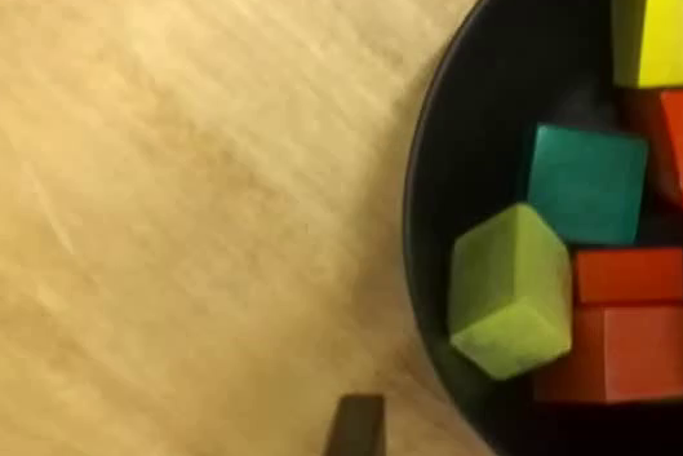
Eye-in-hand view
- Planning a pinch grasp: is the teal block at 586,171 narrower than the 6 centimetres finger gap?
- Yes
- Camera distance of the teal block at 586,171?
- 27.3 centimetres
